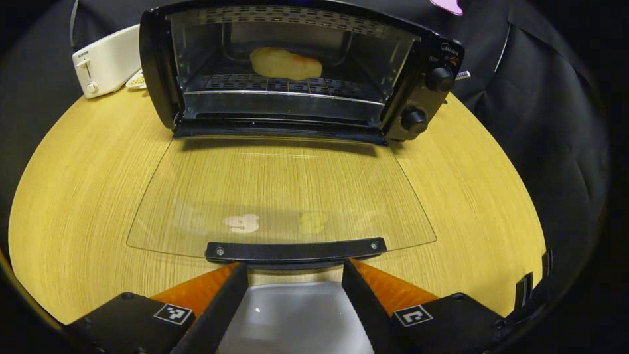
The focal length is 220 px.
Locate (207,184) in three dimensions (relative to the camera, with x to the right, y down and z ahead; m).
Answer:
(-0.114, 0.010, 0.205)

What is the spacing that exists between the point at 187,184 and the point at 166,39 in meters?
0.179

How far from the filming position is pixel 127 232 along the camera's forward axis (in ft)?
0.482

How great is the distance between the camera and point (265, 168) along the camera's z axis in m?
0.234

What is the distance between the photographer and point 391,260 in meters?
0.186

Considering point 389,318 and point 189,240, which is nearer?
point 389,318

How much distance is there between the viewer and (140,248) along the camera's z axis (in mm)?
142

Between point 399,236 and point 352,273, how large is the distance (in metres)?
0.100

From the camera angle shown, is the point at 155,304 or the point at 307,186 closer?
the point at 155,304

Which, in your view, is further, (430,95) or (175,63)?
(430,95)

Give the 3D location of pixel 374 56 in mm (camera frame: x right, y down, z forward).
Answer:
(89, -193, 248)

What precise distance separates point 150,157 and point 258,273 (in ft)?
0.677

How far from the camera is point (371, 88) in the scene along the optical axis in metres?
0.271

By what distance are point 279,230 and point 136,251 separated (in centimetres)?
15.1

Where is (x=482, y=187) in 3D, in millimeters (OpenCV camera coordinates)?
(291, 21, 282)

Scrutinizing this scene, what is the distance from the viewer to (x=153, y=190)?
0.184 meters

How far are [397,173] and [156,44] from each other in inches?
12.87

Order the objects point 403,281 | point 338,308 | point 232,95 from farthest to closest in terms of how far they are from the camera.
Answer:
point 232,95 → point 338,308 → point 403,281

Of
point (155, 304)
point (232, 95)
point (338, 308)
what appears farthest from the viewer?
point (232, 95)

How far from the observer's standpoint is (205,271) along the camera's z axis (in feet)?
0.494

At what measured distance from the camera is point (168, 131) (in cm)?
24.1

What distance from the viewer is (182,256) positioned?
0.153 metres

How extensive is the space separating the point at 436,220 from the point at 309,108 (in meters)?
0.222
